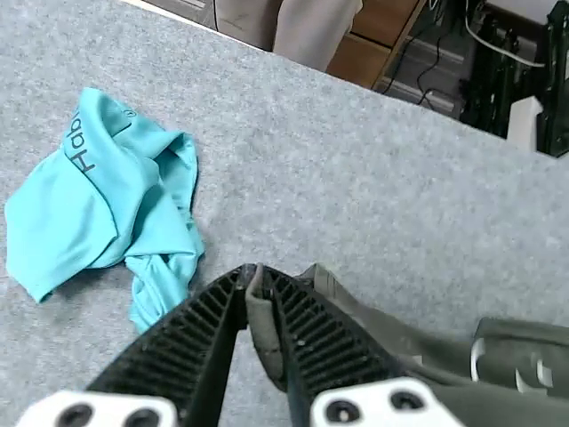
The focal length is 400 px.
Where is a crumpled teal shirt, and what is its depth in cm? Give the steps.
Position in the image: (98, 214)
Opposite edges: (28, 176), (199, 260)
Apparent size = sqrt((199 - 28)^2 + (260 - 176)^2) = 191 px
Real size: about 17.2 cm
Depth = focal length * real size / apparent size = 400 * 17.2 / 191 = 36.0 cm
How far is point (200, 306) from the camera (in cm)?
10.8
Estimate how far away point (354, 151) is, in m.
0.43
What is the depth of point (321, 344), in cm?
9.4
